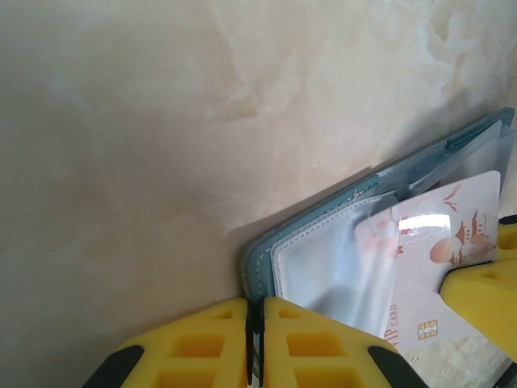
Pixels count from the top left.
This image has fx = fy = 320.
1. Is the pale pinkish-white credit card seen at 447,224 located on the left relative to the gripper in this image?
no
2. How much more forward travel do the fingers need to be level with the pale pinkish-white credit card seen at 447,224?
approximately 32 mm
